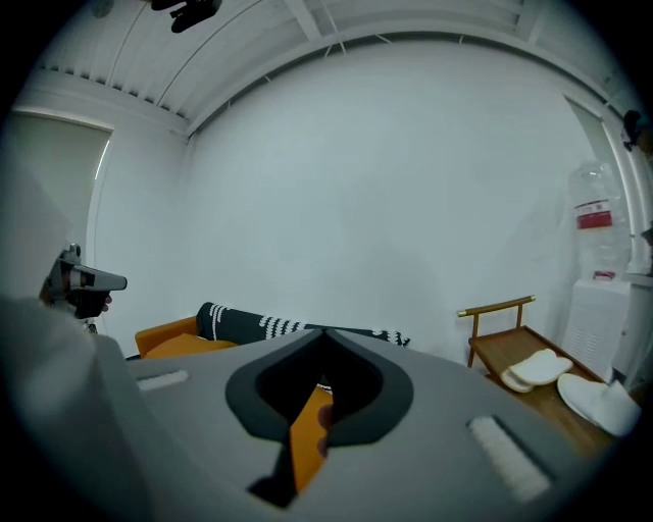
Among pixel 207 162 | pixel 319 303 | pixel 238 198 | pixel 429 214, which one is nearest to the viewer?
pixel 429 214

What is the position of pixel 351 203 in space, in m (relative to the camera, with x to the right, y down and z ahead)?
(0.120, -0.247, 0.709)

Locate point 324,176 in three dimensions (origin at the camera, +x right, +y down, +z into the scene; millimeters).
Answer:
(-7, -409, 756)

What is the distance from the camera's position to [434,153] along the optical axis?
56.0 cm

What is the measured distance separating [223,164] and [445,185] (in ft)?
5.221

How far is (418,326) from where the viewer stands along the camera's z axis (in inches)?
23.60

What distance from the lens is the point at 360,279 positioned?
27.43 inches

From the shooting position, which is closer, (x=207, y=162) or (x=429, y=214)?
(x=429, y=214)

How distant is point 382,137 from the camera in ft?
2.117

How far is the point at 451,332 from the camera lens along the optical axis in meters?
0.544

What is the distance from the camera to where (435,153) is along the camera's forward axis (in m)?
0.558

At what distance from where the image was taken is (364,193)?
685 millimetres

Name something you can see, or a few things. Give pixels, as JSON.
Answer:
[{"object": "red label", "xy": [592, 216]}, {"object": "bottle", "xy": [598, 249]}]

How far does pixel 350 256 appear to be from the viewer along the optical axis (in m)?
0.713

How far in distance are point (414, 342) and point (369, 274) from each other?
0.388m

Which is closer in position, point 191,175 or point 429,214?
point 429,214

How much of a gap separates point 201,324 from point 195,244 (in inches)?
29.01

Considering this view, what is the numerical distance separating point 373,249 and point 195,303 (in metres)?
1.675
